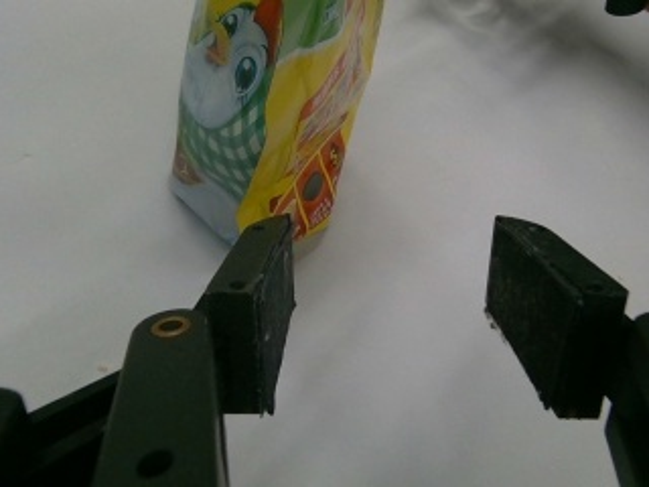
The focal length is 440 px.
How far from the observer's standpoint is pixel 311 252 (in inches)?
7.38

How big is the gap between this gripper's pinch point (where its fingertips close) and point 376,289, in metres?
0.08

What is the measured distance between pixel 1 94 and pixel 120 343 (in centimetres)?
12.7

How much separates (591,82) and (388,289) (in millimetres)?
225

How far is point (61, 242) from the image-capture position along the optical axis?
0.556 feet

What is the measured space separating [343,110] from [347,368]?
0.09 m

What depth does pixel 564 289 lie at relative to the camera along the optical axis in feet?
0.24

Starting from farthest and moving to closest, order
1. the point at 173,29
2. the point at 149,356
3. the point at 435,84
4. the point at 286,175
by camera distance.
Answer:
1. the point at 435,84
2. the point at 173,29
3. the point at 286,175
4. the point at 149,356

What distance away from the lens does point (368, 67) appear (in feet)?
0.52

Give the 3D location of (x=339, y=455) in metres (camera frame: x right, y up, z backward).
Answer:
(0.005, -0.073, -0.151)

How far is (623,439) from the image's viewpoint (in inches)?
2.56

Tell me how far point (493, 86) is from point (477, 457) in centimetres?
21.1

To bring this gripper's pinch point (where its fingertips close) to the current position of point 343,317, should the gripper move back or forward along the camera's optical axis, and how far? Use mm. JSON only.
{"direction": "forward", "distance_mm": 65}

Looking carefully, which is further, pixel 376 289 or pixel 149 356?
pixel 376 289

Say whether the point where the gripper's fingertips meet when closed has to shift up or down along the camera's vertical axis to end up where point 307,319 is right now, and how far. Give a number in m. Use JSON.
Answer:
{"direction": "down", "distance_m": 0.028}

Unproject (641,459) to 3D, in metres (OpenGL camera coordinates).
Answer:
(0.045, -0.031, -0.060)

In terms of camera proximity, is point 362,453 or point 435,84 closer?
point 362,453

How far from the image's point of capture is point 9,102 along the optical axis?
19.5 cm

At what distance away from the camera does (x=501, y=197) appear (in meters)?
0.22

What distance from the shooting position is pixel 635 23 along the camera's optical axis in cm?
33.5

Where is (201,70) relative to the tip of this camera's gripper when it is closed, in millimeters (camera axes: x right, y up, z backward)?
(-53, 54, -24)

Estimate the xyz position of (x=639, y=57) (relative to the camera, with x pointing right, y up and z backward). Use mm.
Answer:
(235, 139, -313)

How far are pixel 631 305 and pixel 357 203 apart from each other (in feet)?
0.47

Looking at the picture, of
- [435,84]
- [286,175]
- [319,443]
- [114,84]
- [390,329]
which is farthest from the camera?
[435,84]

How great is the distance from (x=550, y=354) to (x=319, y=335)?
104mm

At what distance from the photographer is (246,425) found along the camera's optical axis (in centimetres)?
15.1

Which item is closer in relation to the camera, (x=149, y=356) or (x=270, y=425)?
(x=149, y=356)
